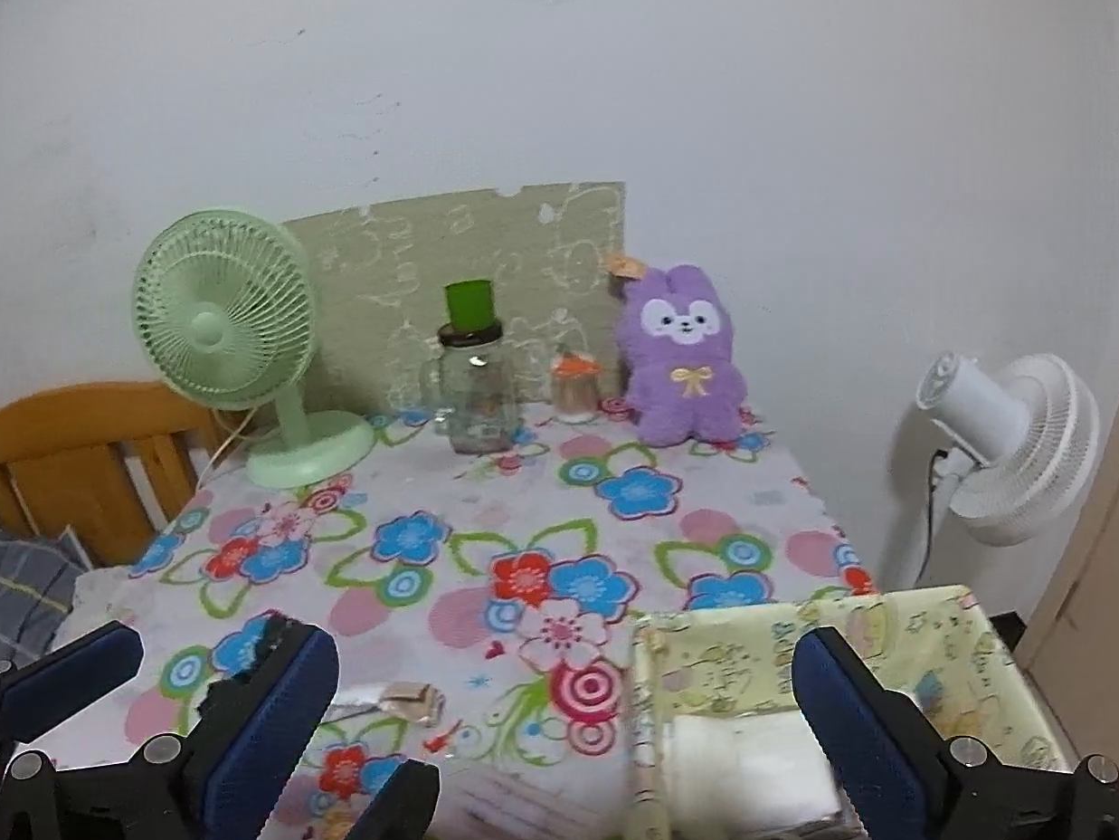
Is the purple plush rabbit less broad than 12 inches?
Yes.

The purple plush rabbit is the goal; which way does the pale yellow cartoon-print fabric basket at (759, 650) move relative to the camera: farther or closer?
Farther.

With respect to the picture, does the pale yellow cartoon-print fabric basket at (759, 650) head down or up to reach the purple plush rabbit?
Up.

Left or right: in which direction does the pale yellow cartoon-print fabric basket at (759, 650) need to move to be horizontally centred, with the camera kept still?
Left.

